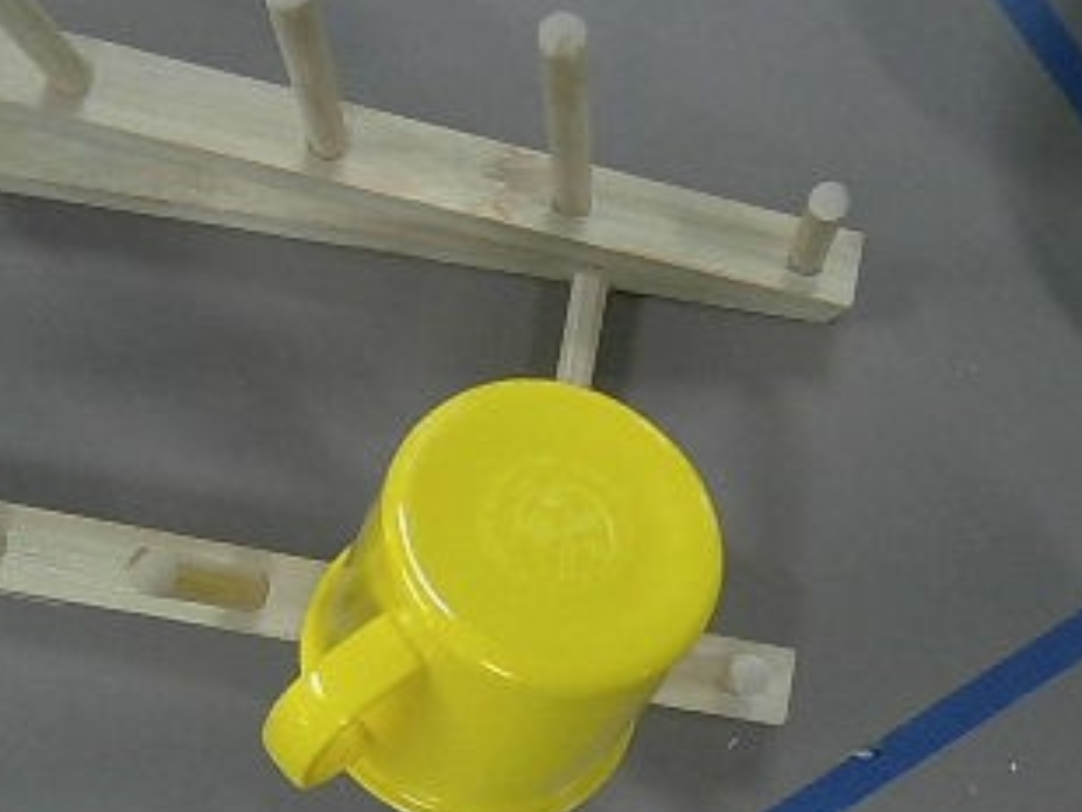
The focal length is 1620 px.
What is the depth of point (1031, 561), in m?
0.397
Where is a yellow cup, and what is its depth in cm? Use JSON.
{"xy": [526, 579], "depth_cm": 29.3}
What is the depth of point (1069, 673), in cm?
39.4
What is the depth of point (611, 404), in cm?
31.5
